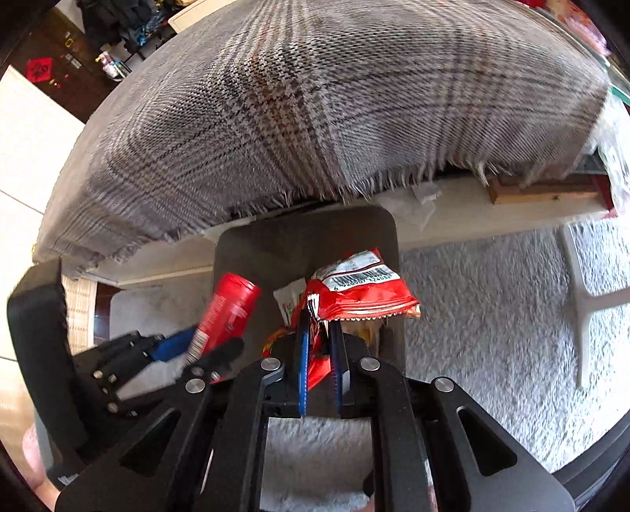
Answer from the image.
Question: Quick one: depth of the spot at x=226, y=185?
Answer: 18.1 cm.

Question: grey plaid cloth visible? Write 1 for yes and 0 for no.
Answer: 1

